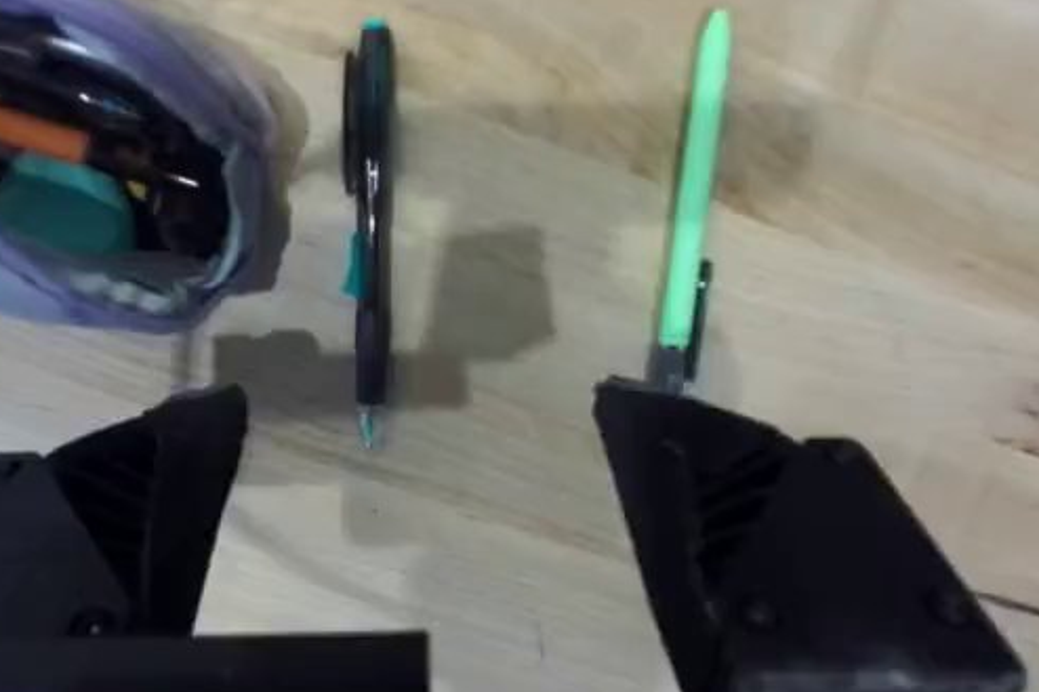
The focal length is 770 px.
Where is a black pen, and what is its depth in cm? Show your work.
Location: (371, 221)
Edge pixels: (369, 19), (369, 444)
Apparent size = 444 - 19 = 425 px
Actual size ≈ 14.5 cm
Distance from the camera = focal length × actual size / apparent size = 770 × 14.5 / 425 = 26.3 cm
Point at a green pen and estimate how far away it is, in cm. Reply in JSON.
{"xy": [690, 179], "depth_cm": 26.3}
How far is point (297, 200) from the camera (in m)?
0.267
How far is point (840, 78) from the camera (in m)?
0.264
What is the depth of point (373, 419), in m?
0.280
